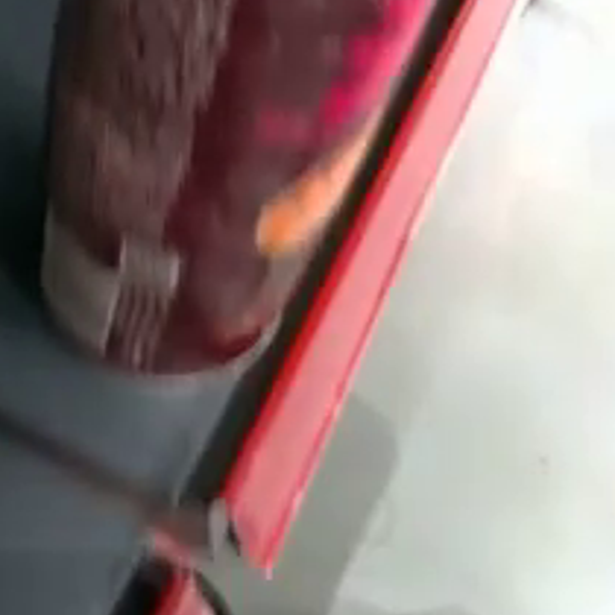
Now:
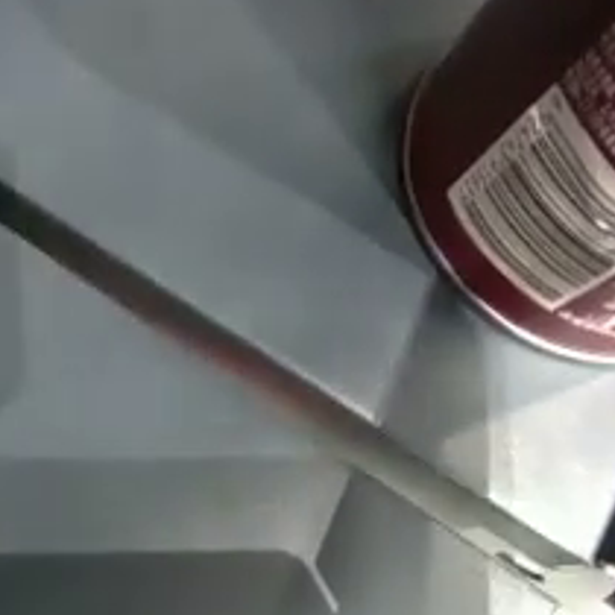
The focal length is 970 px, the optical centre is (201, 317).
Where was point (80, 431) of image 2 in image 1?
out of view
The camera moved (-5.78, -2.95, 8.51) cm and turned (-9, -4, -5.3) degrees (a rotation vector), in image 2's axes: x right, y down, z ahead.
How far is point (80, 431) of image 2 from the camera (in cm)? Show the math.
Same point in image 1: out of view, so can't triangulate
Depth by eye ≈ 14.5 cm
